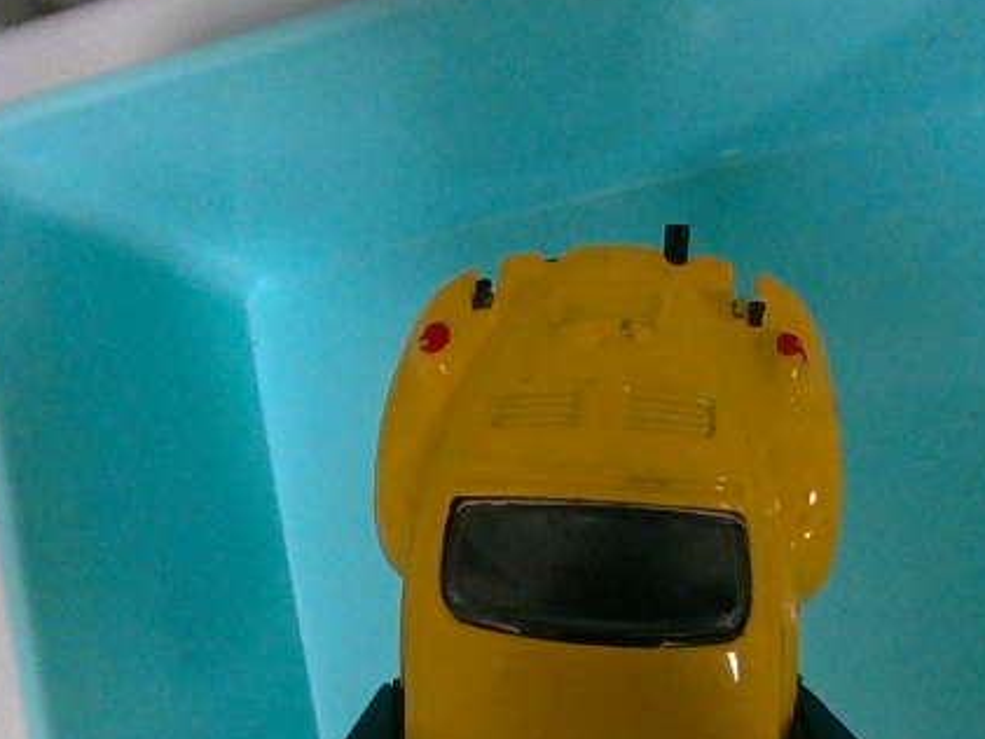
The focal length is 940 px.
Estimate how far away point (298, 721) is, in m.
0.251
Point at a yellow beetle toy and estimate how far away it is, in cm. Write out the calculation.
Location: (597, 630)
Edge pixels: (403, 623), (796, 623)
Size in the image = 796 − 403 = 393 px
Physical size ≈ 3.4 cm
Depth = focal length × physical size / size in the image = 940 × 3.4 / 393 = 8.1 cm
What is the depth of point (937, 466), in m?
0.237
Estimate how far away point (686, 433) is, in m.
0.079
